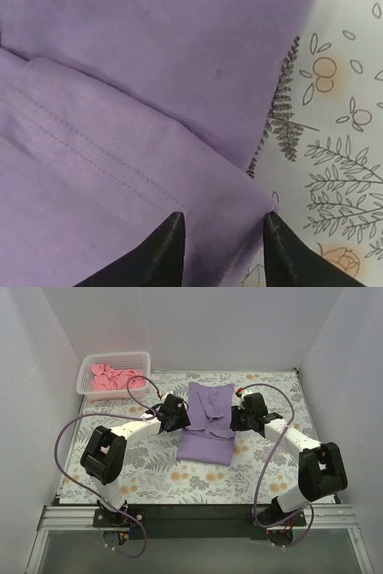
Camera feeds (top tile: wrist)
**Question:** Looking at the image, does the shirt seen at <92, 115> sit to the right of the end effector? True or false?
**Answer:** false

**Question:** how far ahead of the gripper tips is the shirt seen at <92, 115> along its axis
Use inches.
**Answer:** 1.8

